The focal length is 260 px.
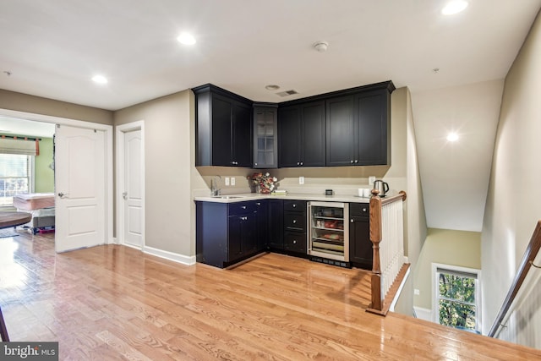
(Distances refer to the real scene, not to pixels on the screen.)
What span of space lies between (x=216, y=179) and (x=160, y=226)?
3.85ft

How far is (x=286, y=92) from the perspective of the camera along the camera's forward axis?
406cm

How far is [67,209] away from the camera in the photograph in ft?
14.8

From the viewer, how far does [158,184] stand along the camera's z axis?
165 inches

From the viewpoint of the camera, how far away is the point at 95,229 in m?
4.87

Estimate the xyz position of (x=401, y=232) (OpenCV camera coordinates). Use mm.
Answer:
(1841, 722, 3623)

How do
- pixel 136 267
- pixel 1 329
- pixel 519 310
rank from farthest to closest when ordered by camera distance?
pixel 136 267, pixel 519 310, pixel 1 329

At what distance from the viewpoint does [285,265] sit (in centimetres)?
377

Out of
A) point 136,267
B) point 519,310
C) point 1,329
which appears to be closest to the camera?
point 1,329

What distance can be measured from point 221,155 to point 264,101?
1.34 m

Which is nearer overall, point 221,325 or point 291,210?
point 221,325

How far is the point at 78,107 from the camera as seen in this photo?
4.59 m

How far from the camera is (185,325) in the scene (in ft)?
7.30

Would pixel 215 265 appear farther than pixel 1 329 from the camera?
Yes

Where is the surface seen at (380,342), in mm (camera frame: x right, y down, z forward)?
(841, 1237, 1971)

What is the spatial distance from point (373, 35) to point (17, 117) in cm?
498

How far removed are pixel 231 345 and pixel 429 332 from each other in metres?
1.58

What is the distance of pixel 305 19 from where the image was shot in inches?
85.8

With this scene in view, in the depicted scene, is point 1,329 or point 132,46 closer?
point 1,329

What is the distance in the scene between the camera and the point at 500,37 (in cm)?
246

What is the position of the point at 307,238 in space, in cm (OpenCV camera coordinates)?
(56, 89, 397)

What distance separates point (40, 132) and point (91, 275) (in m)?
5.88

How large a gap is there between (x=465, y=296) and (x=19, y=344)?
802 centimetres
